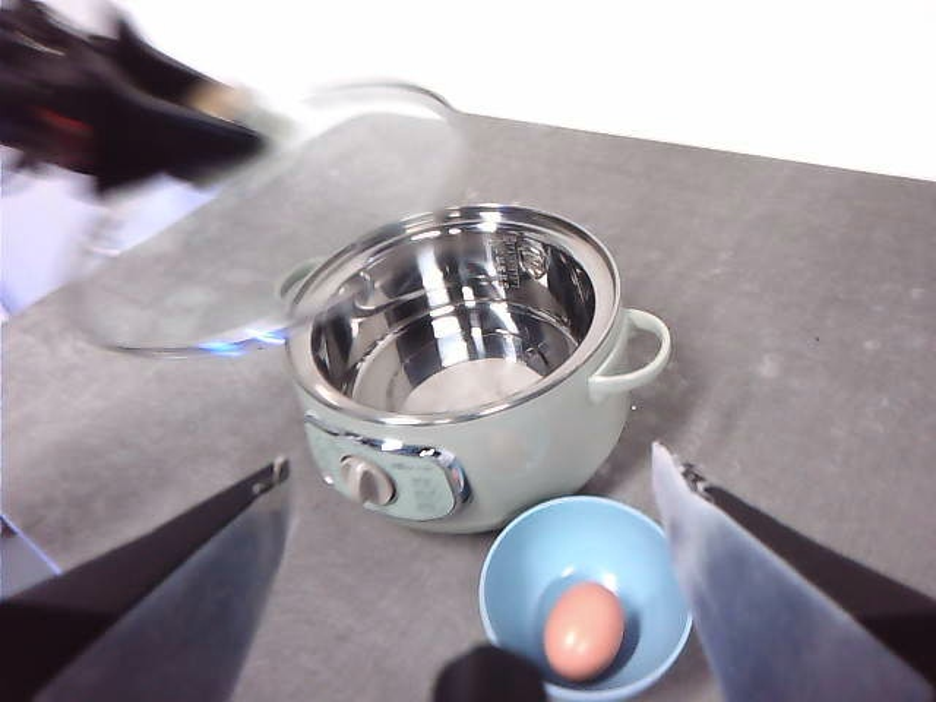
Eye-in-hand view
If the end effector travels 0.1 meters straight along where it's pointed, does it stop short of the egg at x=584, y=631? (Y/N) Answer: Y
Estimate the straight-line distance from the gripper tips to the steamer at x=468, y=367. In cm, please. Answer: Roughly 43.2 centimeters
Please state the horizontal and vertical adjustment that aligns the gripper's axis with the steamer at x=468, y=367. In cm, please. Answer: 0.8 centimeters left; 14.7 centimeters down
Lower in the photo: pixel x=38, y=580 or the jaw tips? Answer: Pixel x=38, y=580
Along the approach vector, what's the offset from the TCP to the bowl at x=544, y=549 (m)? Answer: Roughly 0.230 meters
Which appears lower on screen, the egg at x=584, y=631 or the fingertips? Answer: The egg at x=584, y=631
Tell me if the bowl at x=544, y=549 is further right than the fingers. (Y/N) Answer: Y
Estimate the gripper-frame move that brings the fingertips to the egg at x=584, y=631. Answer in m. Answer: 0.060 meters right; 0.213 meters down; 0.177 meters forward
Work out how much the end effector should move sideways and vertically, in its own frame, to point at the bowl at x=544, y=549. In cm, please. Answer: 4.2 centimeters right; 19.8 centimeters down
